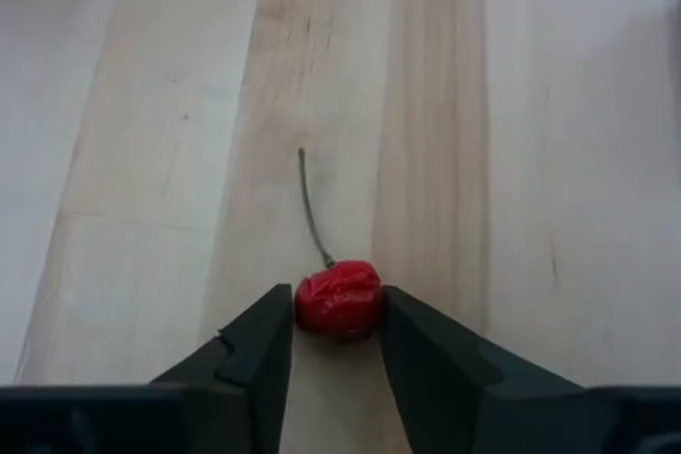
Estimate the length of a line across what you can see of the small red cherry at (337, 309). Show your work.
True span ≈ 1.9 cm
Edges: (337, 262), (337, 337)
Span in the image = 337 - 262 = 75 px
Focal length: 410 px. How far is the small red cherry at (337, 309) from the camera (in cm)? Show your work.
Depth = focal length · true span / span in the image = 410 · 1.9 / 75 = 10.4 cm
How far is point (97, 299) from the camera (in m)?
0.111
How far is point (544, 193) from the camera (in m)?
0.119
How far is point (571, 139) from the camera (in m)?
0.123
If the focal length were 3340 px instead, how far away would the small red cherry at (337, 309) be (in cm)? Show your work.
Depth = focal length · true span / span in the image = 3340 · 1.9 / 75 = 84.6 cm
